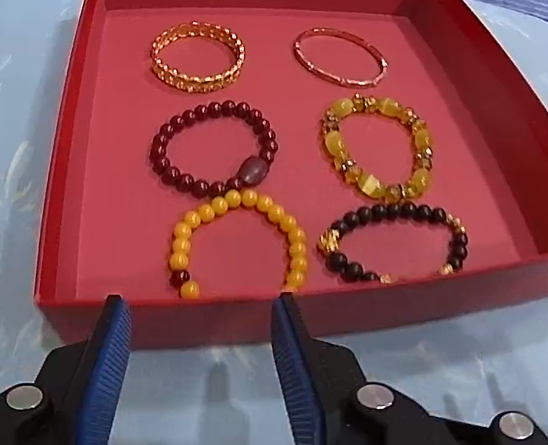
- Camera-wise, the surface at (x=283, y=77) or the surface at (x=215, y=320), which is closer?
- I'd say the surface at (x=215, y=320).
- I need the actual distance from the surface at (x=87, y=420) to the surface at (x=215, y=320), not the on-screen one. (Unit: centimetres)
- It's about 8.3 centimeters.
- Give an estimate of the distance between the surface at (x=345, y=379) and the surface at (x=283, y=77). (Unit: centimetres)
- About 22.2 centimeters.
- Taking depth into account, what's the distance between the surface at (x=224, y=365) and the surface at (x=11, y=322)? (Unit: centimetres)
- Approximately 8.9 centimeters.
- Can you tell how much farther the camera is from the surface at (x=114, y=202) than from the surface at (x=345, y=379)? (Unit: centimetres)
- It's 12.2 centimeters farther away.
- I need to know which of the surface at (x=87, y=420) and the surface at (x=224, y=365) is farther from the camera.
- The surface at (x=224, y=365) is more distant.
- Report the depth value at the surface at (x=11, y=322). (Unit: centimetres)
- Estimated at 17.2 centimeters.
